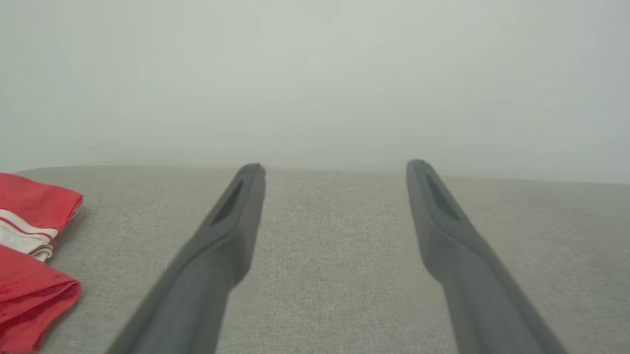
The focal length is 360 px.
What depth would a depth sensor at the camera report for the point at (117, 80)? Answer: 62.7 centimeters
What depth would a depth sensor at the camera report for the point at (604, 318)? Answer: 28.4 centimeters
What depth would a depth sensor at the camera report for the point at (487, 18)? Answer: 56.1 centimeters
